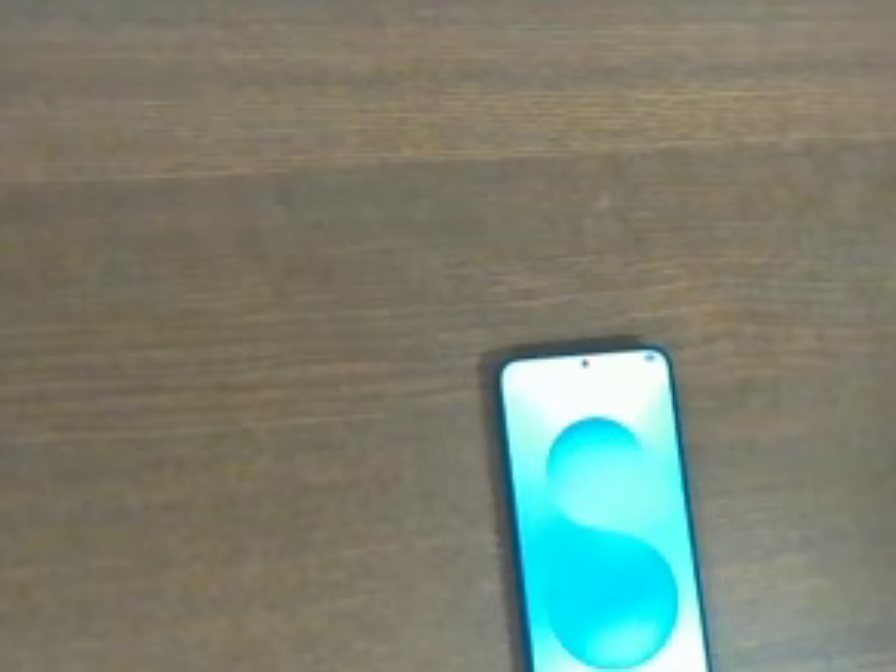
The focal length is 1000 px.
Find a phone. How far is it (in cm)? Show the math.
Position in the image: (602, 520)
Endpoints: (518, 555), (691, 534)
Apparent span = √((691 - 518)² + (555 - 534)²) = 174 px
Physical span ≈ 7.3 cm
Depth = focal length × physical span / apparent span = 1000 × 7.3 / 174 = 42.0 cm
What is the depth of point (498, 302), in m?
0.421
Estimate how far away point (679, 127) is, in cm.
45.1
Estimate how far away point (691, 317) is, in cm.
43.9
